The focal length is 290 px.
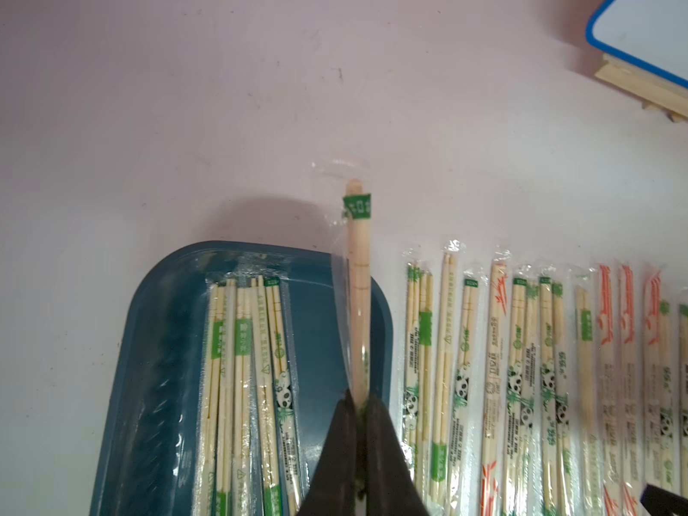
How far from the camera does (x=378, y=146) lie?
268mm

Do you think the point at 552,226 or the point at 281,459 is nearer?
the point at 281,459

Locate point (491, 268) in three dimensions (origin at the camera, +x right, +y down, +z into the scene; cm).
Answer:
(13.9, 0.9, 26.5)

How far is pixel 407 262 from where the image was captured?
25.9cm

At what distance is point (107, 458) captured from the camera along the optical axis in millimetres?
166

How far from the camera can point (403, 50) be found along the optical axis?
11.04 inches

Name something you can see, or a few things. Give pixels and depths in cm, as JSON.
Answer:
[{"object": "worktop", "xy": [166, 133], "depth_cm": 25.3}, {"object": "teal storage box", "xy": [152, 357], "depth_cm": 20.2}]

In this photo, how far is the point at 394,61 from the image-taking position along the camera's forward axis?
0.913 ft

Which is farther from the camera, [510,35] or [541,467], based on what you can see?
[510,35]

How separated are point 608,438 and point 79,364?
45.1 centimetres

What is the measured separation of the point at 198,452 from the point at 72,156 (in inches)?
9.60

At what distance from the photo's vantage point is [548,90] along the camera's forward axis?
0.952 ft

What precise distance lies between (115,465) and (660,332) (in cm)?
45.4

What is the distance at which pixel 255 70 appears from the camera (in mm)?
265

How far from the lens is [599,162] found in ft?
0.942

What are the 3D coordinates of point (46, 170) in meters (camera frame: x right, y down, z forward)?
(-0.239, -0.066, 0.241)

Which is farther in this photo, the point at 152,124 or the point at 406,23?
the point at 406,23

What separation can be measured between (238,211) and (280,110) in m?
0.095
